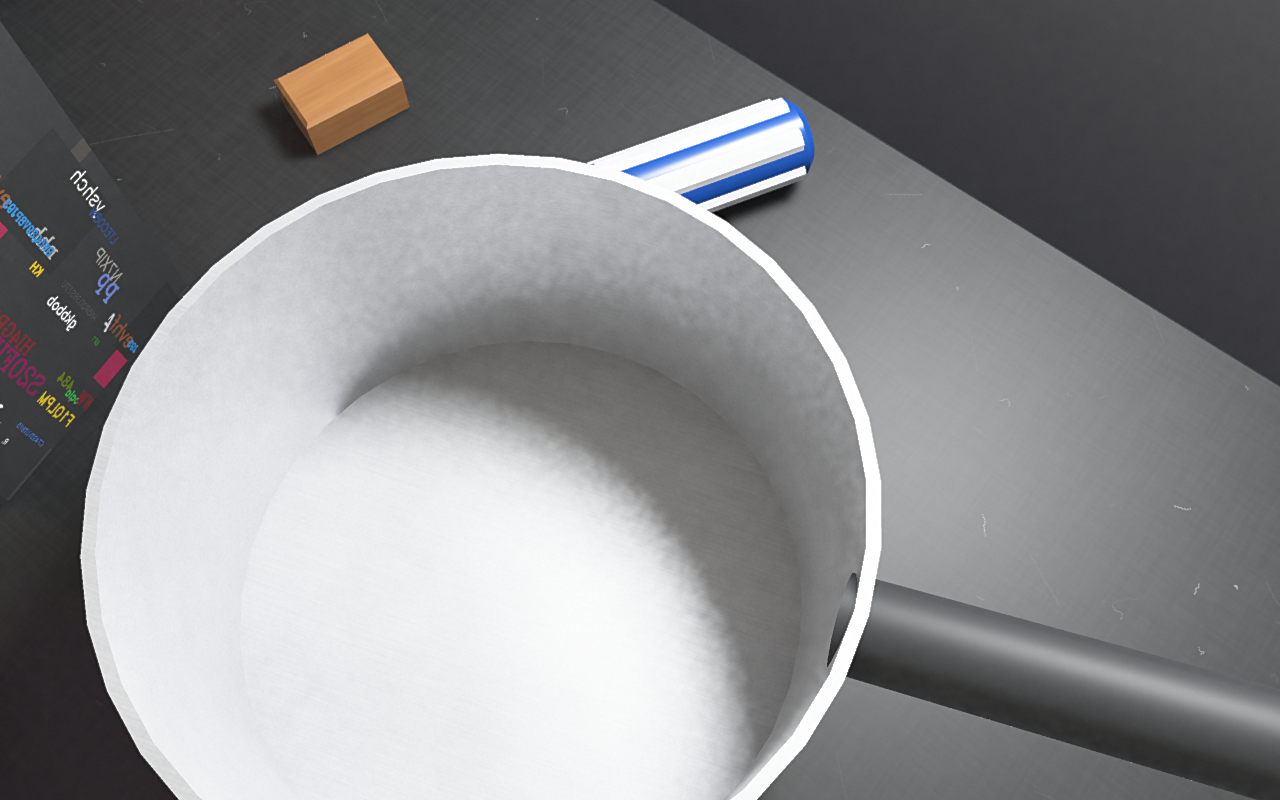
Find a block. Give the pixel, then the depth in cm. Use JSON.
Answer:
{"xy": [342, 93], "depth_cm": 39.3}

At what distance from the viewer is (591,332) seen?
0.361m

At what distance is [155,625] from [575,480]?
0.125 metres

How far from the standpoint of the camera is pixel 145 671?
10.08 inches

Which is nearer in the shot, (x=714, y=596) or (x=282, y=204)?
(x=714, y=596)

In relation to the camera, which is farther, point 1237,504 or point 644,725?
point 1237,504

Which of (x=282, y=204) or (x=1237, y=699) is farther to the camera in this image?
(x=282, y=204)

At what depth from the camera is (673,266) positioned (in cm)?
30.8

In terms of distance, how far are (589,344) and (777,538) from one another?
0.271ft

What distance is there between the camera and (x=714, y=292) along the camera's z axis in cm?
30.6

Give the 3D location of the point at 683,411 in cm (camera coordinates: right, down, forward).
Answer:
(1.3, 0.3, 36.2)

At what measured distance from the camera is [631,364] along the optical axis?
14.49 inches

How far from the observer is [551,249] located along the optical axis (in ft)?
1.056

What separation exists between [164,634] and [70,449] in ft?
0.364

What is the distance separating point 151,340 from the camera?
27.0 cm

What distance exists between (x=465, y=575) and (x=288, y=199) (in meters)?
0.145

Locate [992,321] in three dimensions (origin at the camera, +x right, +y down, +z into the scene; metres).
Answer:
(0.112, -0.025, 0.379)

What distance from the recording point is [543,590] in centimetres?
34.0
